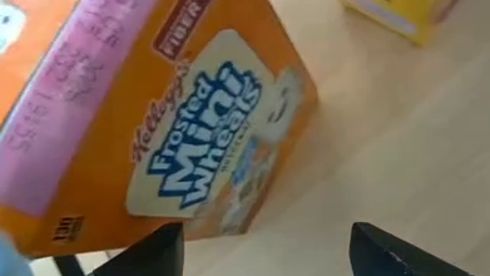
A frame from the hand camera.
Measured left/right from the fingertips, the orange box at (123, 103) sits 3.1 centimeters to the left.
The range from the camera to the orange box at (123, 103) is 7.5 centimeters.
